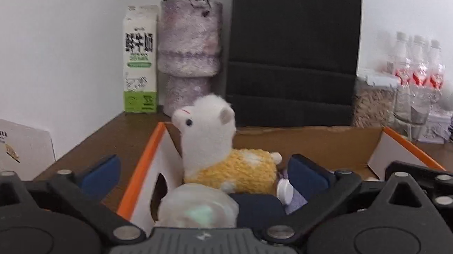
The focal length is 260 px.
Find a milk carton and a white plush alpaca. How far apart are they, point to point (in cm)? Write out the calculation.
Milk carton: pixel (141, 21), depth ≈ 51.9 cm
White plush alpaca: pixel (205, 125), depth ≈ 25.2 cm
Difference across the image ≈ 22.2 cm
Depth difference = 51.9 - 25.2 = 26.7 cm
Distance = √(difference across the image² + depth difference²) = √(22.2² + 26.7²) = 34.7 cm
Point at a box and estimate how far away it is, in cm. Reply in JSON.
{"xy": [363, 150], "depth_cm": 33.4}
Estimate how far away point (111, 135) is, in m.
0.45
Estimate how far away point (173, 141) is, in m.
0.33
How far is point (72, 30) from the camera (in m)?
0.65
